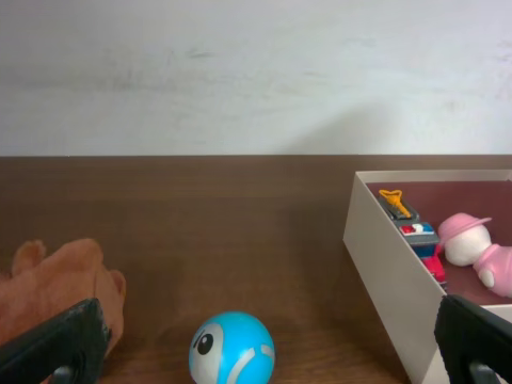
To line the gripper up with the blue ball at (233,345) in its own frame, it must move 11 cm down.
The remaining forward travel before the fingers are even with the brown plush at (4,303) is 10 cm.
The lateral move that lines the hand up with the blue ball at (233,345) is 3 cm to the left.
Measured against the claw, the brown plush at (4,303) lies left.
